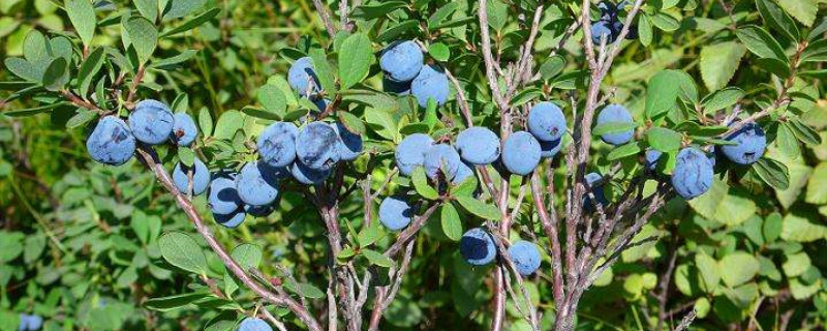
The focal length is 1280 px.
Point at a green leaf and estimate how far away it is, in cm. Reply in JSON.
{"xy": [192, 23], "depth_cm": 28.3}
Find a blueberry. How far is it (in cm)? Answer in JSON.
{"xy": [692, 173], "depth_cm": 27.5}
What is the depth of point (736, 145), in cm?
28.2
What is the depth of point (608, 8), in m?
0.326
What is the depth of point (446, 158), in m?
0.279
